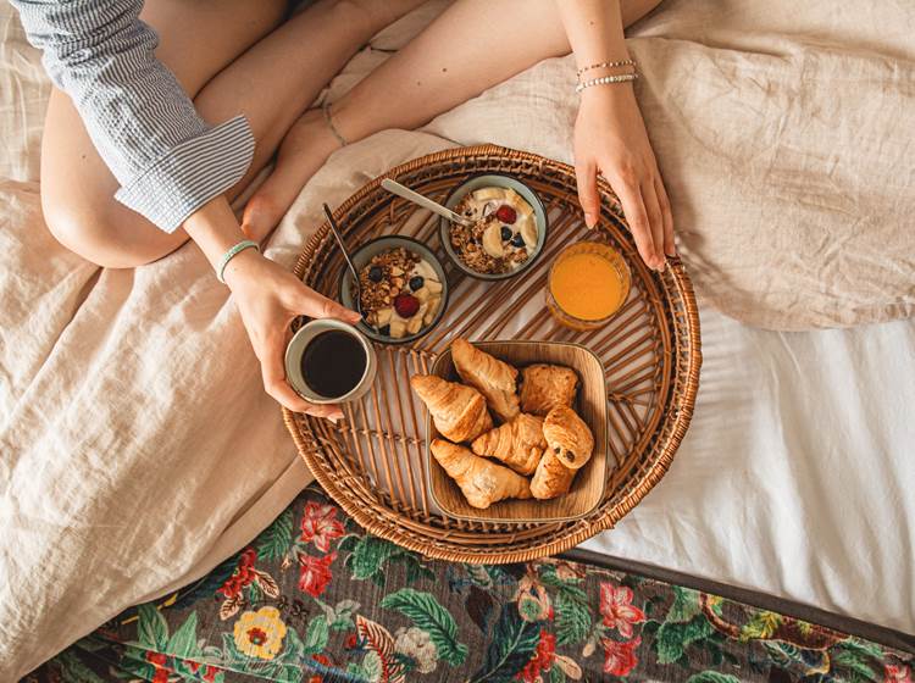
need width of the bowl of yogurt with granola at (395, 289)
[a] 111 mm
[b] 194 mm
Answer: a
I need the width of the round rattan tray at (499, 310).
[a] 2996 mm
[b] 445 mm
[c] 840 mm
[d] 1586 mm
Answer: b
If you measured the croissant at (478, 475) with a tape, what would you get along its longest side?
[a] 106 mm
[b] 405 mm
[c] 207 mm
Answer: a
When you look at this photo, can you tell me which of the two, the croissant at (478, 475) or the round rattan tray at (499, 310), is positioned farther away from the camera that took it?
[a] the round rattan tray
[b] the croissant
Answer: a
